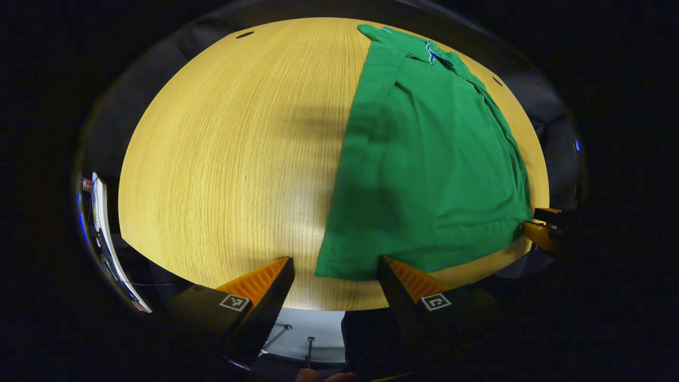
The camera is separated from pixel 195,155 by 148 mm.
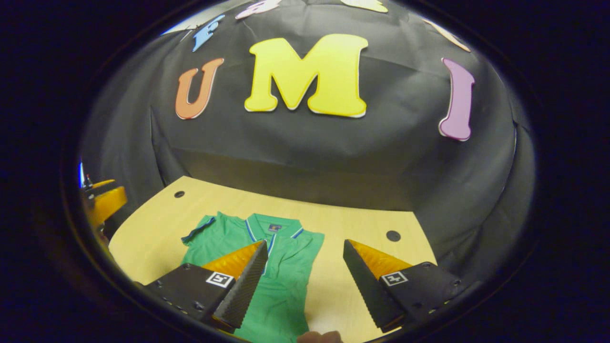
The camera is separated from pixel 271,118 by 408 mm.
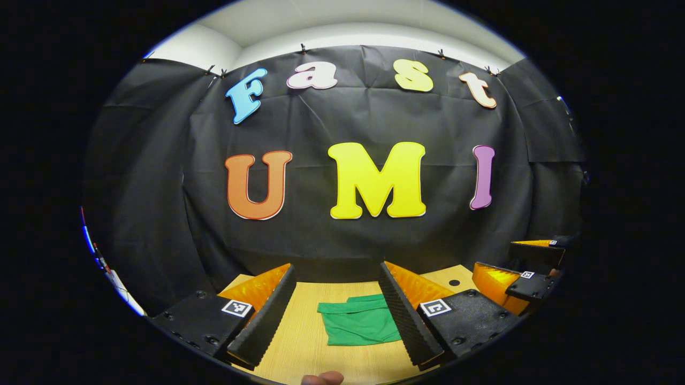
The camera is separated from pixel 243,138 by 484 mm.
